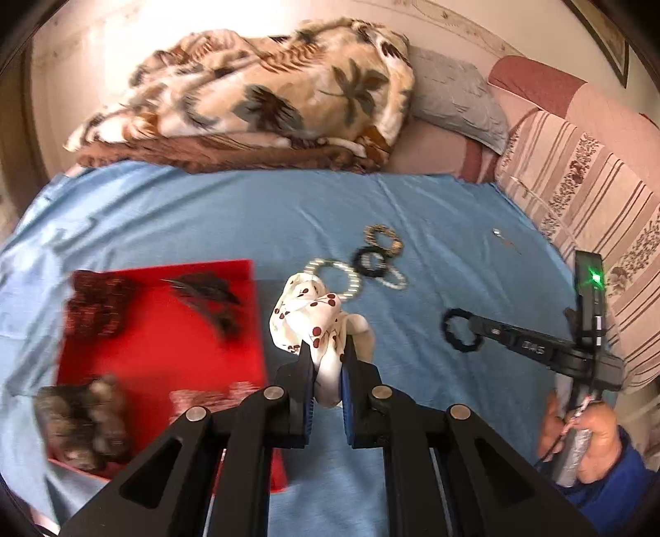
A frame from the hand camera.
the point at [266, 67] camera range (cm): 38.4
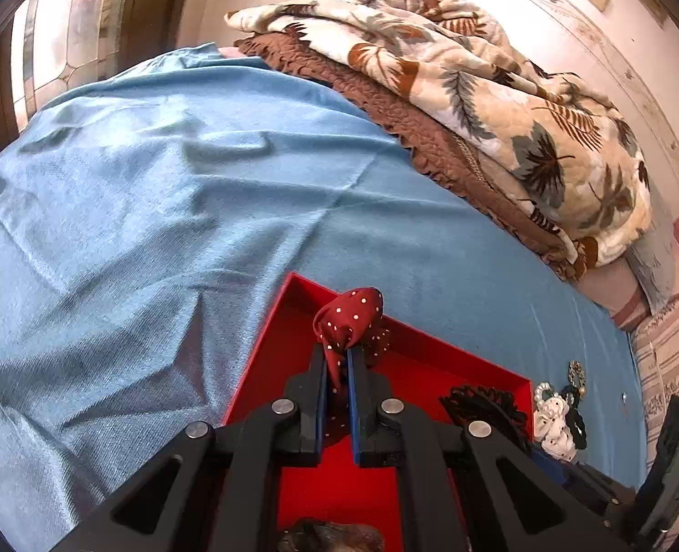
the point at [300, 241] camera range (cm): 23.0
